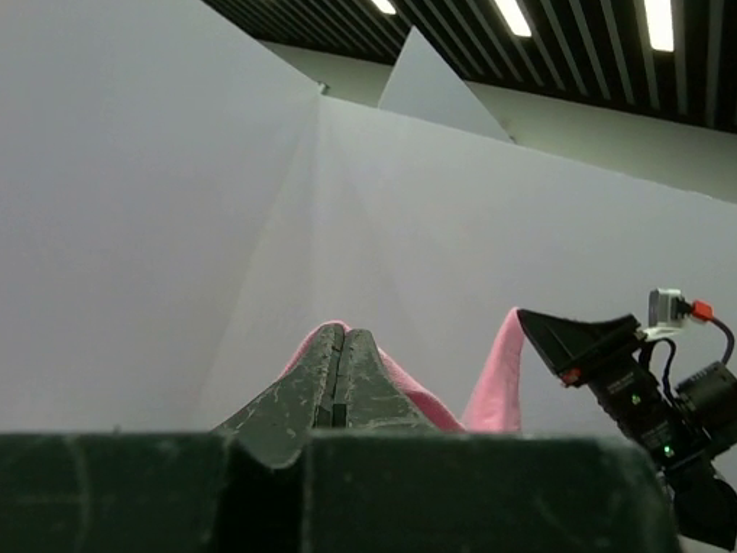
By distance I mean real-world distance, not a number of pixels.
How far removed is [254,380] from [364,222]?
416mm

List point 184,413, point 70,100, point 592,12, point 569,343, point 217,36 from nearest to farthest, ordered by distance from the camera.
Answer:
point 569,343 < point 70,100 < point 217,36 < point 184,413 < point 592,12

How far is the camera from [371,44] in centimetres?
392.3

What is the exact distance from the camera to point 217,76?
3.408ft

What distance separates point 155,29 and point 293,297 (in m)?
0.561

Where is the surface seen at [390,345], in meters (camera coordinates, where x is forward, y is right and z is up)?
(1.060, 0.041, -0.128)

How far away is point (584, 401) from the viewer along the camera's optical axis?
85.5 centimetres

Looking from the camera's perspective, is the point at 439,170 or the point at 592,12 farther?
the point at 592,12

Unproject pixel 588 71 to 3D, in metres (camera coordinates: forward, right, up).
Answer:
(3.296, 1.283, 1.194)

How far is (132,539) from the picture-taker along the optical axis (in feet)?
0.102

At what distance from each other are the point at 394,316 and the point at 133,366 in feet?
1.749

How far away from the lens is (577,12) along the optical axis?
2.692 metres

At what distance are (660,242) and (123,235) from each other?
0.890 meters

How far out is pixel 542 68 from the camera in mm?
3418

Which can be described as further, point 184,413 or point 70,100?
point 184,413

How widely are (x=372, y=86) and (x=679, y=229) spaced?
3583mm

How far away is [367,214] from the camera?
1132mm

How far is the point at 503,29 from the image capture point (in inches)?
127.59

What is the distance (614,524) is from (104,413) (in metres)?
1.235

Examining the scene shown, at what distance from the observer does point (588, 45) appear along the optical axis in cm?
294.6

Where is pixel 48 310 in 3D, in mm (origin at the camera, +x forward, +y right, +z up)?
(949, -539, -57)

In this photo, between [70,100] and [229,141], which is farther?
[229,141]

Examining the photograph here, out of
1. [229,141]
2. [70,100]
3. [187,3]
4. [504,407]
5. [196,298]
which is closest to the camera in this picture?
[504,407]
